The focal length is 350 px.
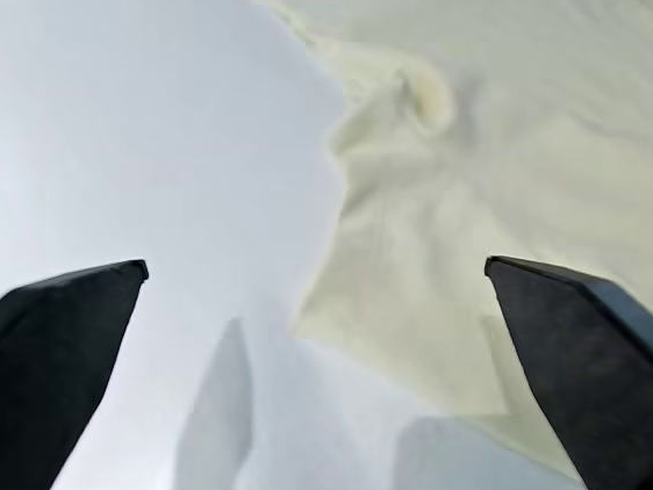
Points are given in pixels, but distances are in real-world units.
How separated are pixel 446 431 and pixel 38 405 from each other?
0.366 ft

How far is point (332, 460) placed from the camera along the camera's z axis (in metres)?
0.112

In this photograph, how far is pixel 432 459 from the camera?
0.368 ft

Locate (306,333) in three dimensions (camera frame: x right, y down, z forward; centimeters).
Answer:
(-0.8, 3.5, 13.8)

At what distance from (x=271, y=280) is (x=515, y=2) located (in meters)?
0.334

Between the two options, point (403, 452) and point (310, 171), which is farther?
point (310, 171)

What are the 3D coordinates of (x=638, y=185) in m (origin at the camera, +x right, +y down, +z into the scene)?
(0.160, -0.031, 0.176)

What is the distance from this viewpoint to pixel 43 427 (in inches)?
2.57

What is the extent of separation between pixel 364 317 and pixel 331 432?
0.143ft

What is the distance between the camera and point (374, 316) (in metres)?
0.140

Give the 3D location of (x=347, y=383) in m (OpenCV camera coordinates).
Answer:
(0.008, 0.051, 0.125)

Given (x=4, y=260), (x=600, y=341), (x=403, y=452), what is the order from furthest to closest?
1. (x=4, y=260)
2. (x=403, y=452)
3. (x=600, y=341)

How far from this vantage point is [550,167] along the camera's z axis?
186 mm

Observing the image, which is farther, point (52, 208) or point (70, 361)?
point (52, 208)

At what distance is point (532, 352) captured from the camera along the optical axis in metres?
0.075

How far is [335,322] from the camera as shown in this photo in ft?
0.459

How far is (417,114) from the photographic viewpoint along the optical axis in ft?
0.704

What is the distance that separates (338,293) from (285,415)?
51 mm

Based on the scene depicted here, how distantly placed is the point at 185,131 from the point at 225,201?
0.065m

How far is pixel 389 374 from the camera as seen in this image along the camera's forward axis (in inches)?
5.01

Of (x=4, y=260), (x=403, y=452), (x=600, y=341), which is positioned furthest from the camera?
(x=4, y=260)

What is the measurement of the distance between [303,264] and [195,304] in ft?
0.153
